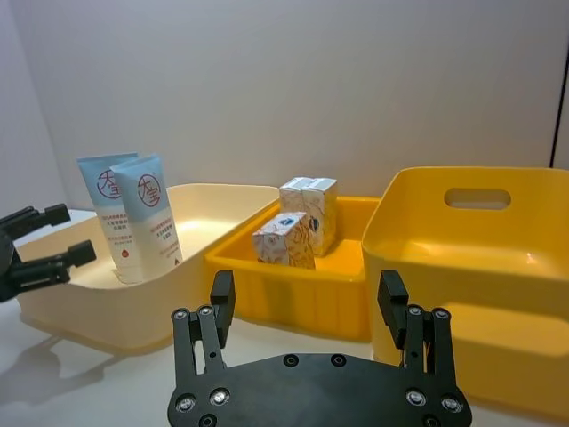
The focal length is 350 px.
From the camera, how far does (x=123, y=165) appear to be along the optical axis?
37.3cm

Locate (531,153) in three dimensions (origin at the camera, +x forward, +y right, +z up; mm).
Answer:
(436, 308, 75)

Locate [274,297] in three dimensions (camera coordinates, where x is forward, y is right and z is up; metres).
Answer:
(0.359, -0.012, -0.086)

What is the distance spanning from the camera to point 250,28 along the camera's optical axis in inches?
20.99

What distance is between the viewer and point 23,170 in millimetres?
743

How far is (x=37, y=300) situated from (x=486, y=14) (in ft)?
2.00

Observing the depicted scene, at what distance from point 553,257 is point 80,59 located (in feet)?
2.83

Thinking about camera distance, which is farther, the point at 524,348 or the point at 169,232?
the point at 169,232

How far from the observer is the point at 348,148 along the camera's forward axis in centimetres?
53.2

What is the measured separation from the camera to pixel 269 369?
0.384 feet

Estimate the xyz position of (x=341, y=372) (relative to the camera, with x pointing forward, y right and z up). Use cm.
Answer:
(11.6, 1.9, -5.3)

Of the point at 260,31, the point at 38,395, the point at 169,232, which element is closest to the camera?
the point at 38,395

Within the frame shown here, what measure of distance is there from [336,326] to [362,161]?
274mm

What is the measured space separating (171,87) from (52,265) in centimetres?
44.7

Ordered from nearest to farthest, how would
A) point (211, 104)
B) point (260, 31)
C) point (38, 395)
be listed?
1. point (38, 395)
2. point (260, 31)
3. point (211, 104)

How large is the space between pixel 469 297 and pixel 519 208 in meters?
0.30

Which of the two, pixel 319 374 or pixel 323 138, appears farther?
pixel 323 138

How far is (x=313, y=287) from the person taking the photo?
329 millimetres

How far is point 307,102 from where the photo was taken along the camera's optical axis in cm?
53.5

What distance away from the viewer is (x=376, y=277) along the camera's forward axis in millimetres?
261

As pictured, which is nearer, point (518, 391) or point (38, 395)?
point (518, 391)

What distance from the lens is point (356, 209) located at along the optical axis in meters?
0.53

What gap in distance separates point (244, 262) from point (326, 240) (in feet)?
0.59
